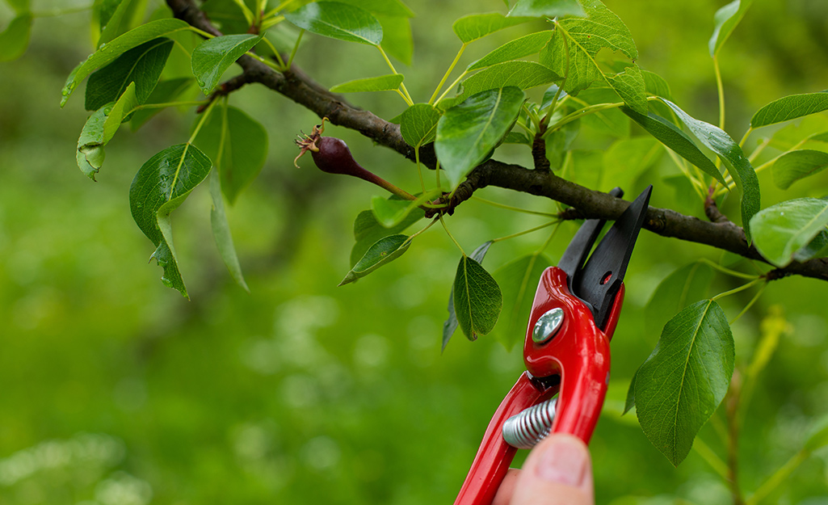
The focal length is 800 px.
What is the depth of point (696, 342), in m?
0.24
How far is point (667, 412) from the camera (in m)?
0.23
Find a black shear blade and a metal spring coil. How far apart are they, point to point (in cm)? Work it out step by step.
Black shear blade: at (607, 260), depth ≈ 25.3 cm
Metal spring coil: at (530, 425), depth ≈ 23.0 cm
Offset across the image ≈ 5.5 cm
Depth offset = 25.3 - 23.0 = 2.3 cm
Straight-line distance = √(offset across the image² + depth offset²) = √(5.5² + 2.3²) = 6.0 cm
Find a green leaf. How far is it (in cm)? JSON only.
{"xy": [685, 377], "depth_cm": 23.6}
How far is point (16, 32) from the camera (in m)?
0.35
